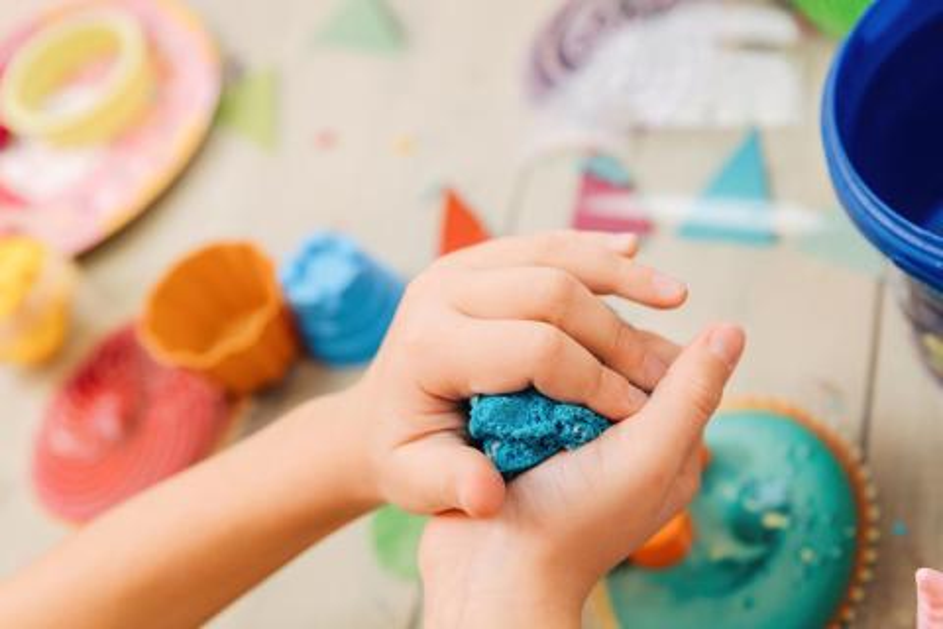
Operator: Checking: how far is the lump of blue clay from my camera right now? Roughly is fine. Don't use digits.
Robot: Twenty-four inches
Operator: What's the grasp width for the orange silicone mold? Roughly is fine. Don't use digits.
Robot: Three inches
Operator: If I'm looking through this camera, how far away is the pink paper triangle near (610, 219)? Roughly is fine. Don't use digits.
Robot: Thirty-two inches
